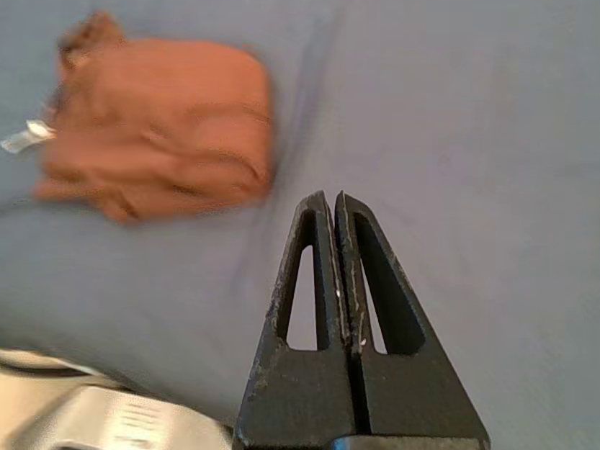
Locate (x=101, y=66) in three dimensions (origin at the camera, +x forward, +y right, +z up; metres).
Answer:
(0.564, -0.248, 0.198)

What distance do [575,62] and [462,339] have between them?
361 mm

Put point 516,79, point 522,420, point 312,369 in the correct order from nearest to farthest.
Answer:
point 312,369 → point 522,420 → point 516,79

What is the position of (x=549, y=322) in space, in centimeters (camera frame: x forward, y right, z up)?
(44.8, 23.9, -9.4)

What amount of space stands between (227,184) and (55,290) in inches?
9.20

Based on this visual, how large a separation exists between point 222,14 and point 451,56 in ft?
1.008

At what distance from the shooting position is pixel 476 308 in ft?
1.507

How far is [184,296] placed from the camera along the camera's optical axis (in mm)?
498

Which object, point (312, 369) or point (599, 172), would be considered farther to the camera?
point (599, 172)

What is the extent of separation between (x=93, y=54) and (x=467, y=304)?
20.96 inches

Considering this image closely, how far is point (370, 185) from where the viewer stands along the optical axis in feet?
1.688

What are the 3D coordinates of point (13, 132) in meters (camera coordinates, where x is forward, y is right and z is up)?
(0.600, -0.381, 0.124)

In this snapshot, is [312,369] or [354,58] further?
[354,58]

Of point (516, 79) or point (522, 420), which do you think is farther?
point (516, 79)

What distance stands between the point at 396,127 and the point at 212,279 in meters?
0.270

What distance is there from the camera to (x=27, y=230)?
21.50 inches

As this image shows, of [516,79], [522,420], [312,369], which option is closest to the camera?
[312,369]

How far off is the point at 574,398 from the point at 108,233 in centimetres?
50.5

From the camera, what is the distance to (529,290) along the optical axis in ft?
1.508

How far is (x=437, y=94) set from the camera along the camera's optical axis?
1.787ft

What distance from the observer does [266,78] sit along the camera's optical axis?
549 mm

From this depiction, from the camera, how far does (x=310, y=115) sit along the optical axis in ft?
1.799

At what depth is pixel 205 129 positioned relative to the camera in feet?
1.736
